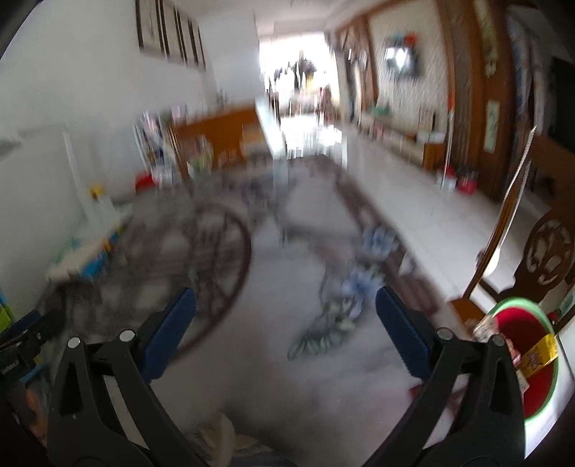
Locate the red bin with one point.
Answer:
(521,345)

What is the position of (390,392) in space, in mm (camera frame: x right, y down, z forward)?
(96, 154, 143)

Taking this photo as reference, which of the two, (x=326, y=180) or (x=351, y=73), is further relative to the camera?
(x=351, y=73)

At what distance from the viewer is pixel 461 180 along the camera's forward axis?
1578 mm

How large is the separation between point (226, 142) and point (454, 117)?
2.300 metres

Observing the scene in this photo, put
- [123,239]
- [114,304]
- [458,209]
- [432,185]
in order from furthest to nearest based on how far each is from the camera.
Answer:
1. [432,185]
2. [458,209]
3. [123,239]
4. [114,304]

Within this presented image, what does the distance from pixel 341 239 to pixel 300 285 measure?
10.4 centimetres

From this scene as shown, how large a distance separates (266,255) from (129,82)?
1324mm

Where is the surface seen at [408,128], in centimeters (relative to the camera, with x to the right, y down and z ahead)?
(158.1, -125.5, 235.4)

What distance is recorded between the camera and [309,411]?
0.145 m

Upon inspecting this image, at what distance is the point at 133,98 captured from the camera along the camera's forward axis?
0.894 metres

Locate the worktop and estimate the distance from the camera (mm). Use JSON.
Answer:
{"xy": [273, 359], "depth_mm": 197}

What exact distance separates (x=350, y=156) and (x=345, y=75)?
2626 millimetres

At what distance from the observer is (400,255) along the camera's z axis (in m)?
0.281

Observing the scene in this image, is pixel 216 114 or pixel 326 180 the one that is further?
pixel 216 114

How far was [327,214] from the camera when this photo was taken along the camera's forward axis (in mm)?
392

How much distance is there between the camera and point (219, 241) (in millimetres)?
379

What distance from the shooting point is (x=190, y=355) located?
206 mm

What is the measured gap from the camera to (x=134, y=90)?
898mm
